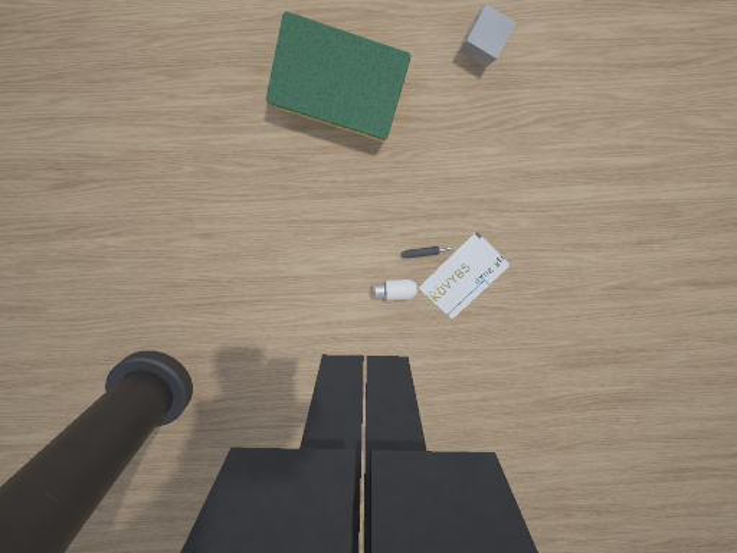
Can you tell how far the block at <487, 36> is from the camera? Measure in m. Reply in plain English. Answer: Its depth is about 0.320 m.
Could you check which is nearer to the camera, the card at <464, 275> or the sponge at <336, 77>? Reply in plain English. Answer: That would be the sponge.
Is the plug at <423, 251> in excess of 0.3 m from the lens? Yes or no? Answer: Yes
point <652, 497> further from lens than point <724, 2>
Yes or no? Answer: Yes
distance from camera to point <254, 45>? Measure in m. Reply in plain English. Answer: Roughly 0.346 m from the viewpoint.
Give the depth of point <703, 267> relative to the camera. Measure in m. Reply in plain English. Answer: Roughly 0.413 m.
what is distance between the plug at <423, 251> and point <724, 2>
Measure in m. Reply in plain English. Answer: It's about 0.348 m.
depth from camera for point <92, 297>
Measure in m. Reply in plain English. Answer: 0.412 m, roughly.
